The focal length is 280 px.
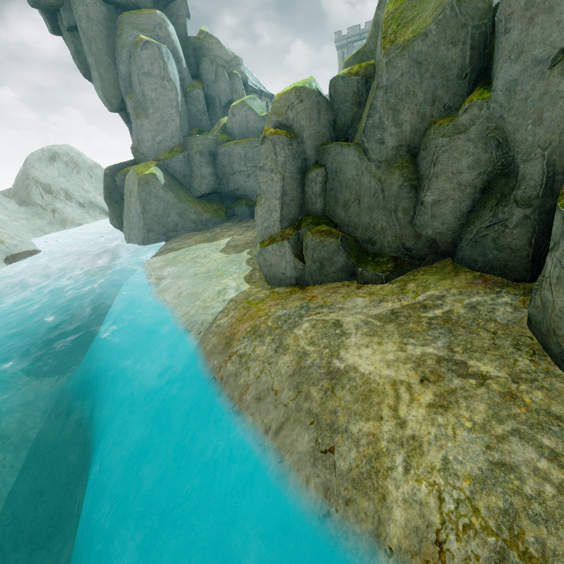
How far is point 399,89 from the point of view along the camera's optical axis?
662 centimetres

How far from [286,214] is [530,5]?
20.8ft

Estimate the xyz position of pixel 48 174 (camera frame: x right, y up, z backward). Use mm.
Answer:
(-38840, 17920, -46812)

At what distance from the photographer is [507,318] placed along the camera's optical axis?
5.07 metres

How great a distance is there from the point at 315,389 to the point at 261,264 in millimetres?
5710

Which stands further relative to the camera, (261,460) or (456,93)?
(456,93)

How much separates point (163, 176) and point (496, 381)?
23698 millimetres

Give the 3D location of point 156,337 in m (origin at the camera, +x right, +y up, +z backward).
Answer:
(-4.28, -1.88, -9.60)

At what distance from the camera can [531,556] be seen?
113 inches

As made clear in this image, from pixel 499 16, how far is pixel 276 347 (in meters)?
7.50

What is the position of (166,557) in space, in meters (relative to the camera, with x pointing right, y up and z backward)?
(-2.01, -4.80, -4.92)

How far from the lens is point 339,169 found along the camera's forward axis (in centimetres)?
825

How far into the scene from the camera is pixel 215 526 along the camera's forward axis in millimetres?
4797

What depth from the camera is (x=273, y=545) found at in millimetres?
4164

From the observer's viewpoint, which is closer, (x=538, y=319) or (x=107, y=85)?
(x=538, y=319)

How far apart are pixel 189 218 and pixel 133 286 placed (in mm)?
9411

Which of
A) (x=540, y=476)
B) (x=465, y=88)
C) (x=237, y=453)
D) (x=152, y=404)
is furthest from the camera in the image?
(x=152, y=404)

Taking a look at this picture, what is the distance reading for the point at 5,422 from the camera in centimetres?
1279

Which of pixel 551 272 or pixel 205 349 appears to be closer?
pixel 551 272

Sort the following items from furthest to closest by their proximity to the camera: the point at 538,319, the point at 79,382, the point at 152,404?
the point at 79,382 → the point at 152,404 → the point at 538,319

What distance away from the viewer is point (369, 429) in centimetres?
410

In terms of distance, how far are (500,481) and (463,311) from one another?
3.10 metres

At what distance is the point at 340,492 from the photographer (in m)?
3.90
